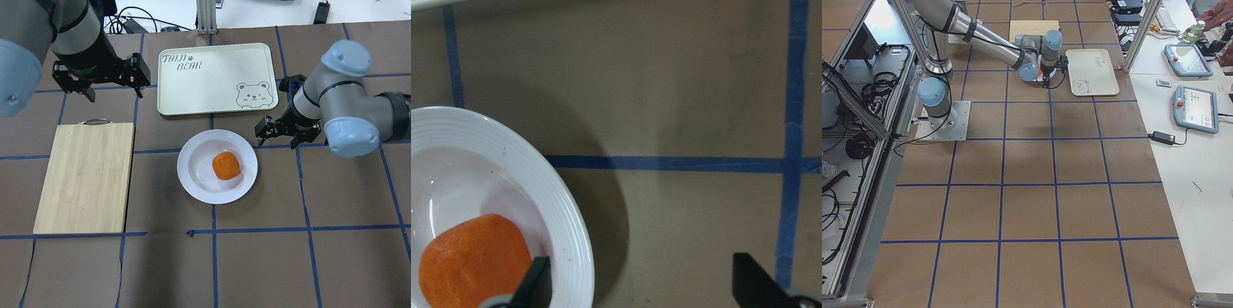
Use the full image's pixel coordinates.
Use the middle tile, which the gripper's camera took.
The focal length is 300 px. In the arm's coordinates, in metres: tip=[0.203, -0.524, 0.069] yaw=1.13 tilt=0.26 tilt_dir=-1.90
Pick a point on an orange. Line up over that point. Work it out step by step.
Orange: at (472, 263)
Going straight down, the gripper lands at: (654, 221)
Offset right in the picture ≈ -0.109 m
Offset up in the picture ≈ -0.014 m
Picture right, in the arm's axes = (cos(yaw), sin(yaw)) = (cos(1.13), sin(1.13)) = (0.427, 0.904)
Picture up, in the arm's axes = (-sin(yaw), cos(yaw)) = (-0.904, 0.427)
Move = offset right × picture right + offset up × picture up = -0.109 × (0.427, 0.904) + (-0.014) × (-0.904, 0.427) = (-0.034, -0.105) m
Goal = tip + move = (0.203, -0.524) + (-0.034, -0.105) = (0.169, -0.629) m
Distance to move = √((-0.034)² + (-0.105)²) = 0.110 m
Lined up before moving (within 0.02 m)? 0.110 ≥ 0.02, so no
